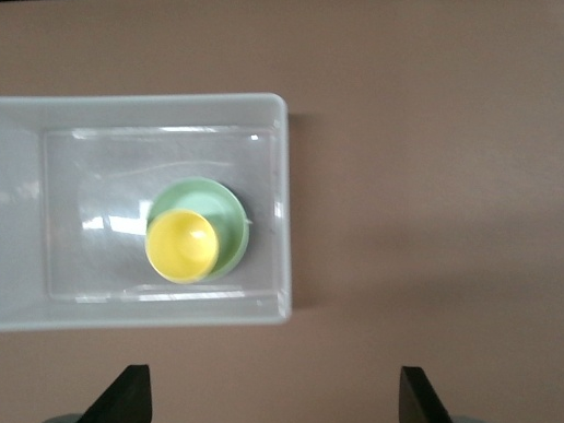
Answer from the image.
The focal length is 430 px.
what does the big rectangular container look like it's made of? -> it looks like it's made of translucent plastic.
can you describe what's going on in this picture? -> a clear rectangular bin sits on the left side of a plain brown surface, with a yellow cup and a light green round dish or cup together inside it. the right side of the surface is empty apart from some soft shadows. two dark gripper fingers poke in at the bottom edge.
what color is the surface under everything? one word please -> brown
please estimate depth for the bowl at (231, 211) -> Around 20.3 inches
At what distance from the camera does the box at (15, 207) appear? -> Around 19.6 inches
